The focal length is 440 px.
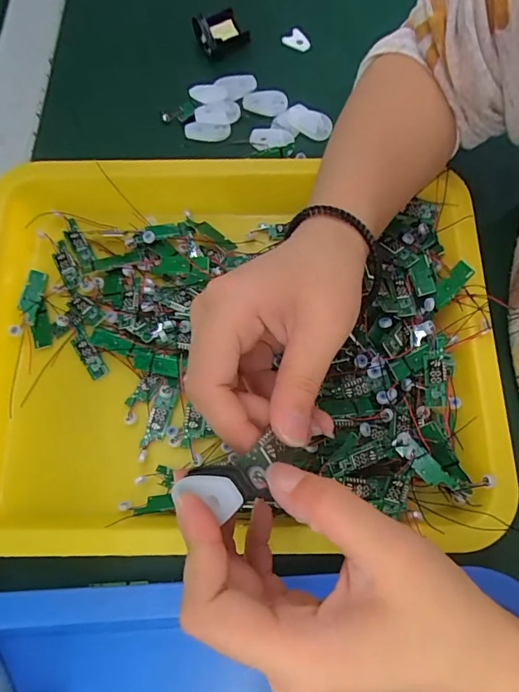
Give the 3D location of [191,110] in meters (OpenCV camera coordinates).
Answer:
(-0.055, -0.184, 0.383)

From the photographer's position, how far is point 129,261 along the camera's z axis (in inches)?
12.78

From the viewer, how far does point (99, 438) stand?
0.286m

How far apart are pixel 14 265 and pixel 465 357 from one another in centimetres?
32.7

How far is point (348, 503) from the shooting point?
141 mm

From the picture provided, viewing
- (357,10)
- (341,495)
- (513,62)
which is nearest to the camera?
(341,495)

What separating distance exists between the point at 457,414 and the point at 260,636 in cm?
19.3

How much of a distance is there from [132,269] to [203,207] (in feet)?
0.232

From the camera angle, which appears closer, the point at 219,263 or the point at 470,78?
the point at 470,78

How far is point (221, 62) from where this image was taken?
41.9 cm

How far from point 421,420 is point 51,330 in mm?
255

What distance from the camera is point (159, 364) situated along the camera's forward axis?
285 mm

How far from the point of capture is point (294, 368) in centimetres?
17.3

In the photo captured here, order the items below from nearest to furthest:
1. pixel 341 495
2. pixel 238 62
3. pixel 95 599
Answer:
pixel 341 495 → pixel 95 599 → pixel 238 62

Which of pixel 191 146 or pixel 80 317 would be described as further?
pixel 191 146

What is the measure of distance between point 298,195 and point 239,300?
0.194 m

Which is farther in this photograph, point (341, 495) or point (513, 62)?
point (513, 62)

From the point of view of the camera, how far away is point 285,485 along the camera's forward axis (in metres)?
0.150

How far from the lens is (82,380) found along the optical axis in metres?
0.298

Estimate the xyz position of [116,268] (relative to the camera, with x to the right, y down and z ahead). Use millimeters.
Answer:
(-101, -51, 320)

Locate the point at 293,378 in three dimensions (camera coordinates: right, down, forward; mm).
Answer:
(13, 14, 172)

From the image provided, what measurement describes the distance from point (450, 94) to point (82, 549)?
1.104ft

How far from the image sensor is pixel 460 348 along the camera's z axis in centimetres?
27.3
